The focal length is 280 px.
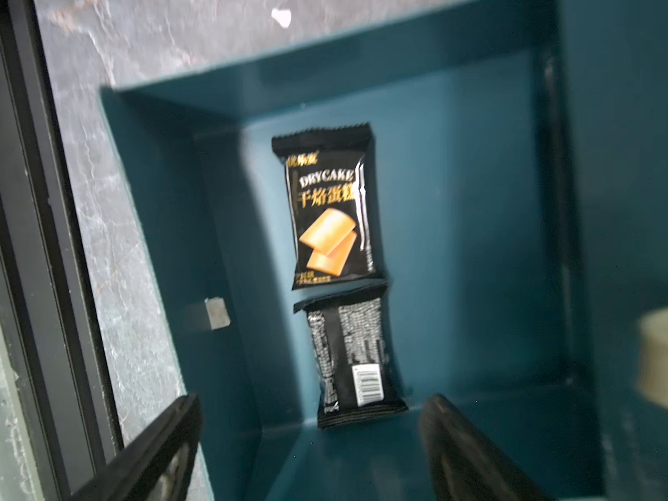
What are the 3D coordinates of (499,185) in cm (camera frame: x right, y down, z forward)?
(9.0, -3.4, 16.2)

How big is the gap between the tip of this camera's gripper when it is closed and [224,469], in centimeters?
7.4

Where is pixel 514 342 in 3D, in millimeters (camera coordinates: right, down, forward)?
(106, 51, 177)

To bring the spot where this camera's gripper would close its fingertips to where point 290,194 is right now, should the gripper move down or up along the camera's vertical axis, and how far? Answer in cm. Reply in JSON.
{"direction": "up", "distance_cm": 7.8}

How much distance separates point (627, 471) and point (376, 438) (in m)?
0.107

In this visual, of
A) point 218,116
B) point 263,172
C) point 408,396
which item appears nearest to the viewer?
point 218,116

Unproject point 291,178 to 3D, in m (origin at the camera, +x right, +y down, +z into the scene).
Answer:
(-0.023, -0.035, 0.146)

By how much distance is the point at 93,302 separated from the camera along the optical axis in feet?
0.549

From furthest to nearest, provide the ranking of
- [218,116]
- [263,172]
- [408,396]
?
[408,396], [263,172], [218,116]

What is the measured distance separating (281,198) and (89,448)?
207mm

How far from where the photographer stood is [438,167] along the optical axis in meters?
0.160

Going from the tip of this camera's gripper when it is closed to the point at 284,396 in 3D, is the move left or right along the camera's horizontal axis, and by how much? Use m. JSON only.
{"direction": "left", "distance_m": 0.025}

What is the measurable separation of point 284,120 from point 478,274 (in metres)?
0.138

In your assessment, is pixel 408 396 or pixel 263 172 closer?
pixel 263 172

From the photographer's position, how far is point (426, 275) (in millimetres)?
170

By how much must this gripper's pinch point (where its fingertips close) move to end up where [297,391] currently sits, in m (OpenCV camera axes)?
(-0.017, 0.034, 0.084)

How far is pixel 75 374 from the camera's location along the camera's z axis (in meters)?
0.170

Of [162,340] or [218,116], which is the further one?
[162,340]

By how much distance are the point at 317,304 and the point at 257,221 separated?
58 mm

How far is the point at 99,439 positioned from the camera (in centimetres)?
17.8

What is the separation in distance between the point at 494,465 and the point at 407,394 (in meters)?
0.122

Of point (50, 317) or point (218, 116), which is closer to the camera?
point (218, 116)

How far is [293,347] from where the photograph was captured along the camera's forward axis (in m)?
0.174

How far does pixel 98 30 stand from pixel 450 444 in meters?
0.239

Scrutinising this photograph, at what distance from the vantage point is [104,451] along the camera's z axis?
0.179 metres

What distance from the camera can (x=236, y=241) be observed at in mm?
163

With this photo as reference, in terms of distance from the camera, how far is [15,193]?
0.152 meters
